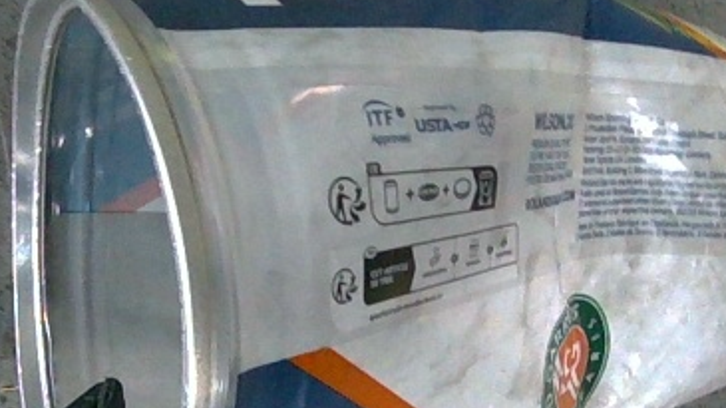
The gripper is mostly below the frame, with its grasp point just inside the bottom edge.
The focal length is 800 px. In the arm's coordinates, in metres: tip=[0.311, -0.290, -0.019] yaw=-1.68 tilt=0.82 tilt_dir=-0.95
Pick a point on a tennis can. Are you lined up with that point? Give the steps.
Tennis can: at (528, 249)
Where the gripper would land if lowered straight down: (382, 391)
Offset right in the picture: about 0.029 m
Offset up in the picture: about 0.019 m
Picture right, in the arm's axes = (cos(yaw), sin(yaw)) = (cos(-1.68), sin(-1.68)) = (-0.109, -0.994)
Picture up, in the arm's axes = (-sin(yaw), cos(yaw)) = (0.994, -0.109)
Move = offset right * picture right + offset up * picture up = 0.029 * (-0.109, -0.994) + 0.019 * (0.994, -0.109) = (0.016, -0.031) m
New position = tip + move = (0.311, -0.290) + (0.016, -0.031) = (0.327, -0.321) m
Length of the move = sqrt(0.016^2 + (-0.031)^2) = 0.035 m
Lined up (within 0.02 m)? 0.035 >= 0.02, so no
